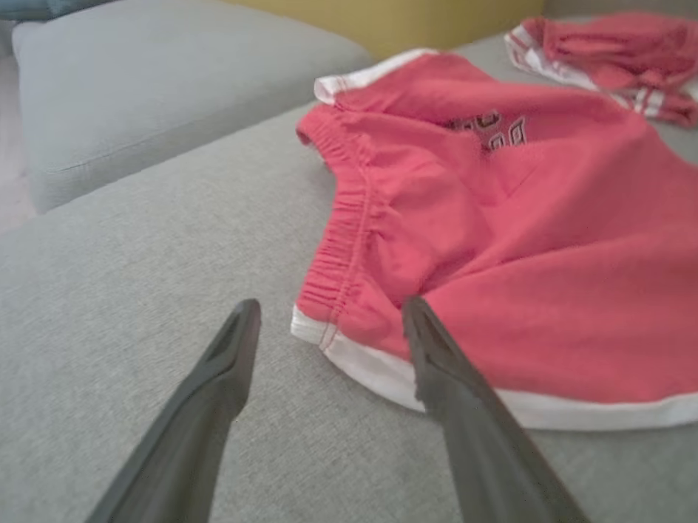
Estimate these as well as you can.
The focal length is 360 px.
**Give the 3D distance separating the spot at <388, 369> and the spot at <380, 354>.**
Roughly 0.8 centimetres in a straight line.

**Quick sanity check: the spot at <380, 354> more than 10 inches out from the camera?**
no

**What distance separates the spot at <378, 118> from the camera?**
Around 20.5 centimetres.

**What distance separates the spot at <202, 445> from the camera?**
It's roughly 6.2 centimetres from the lens.

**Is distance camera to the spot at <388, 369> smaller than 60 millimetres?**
no

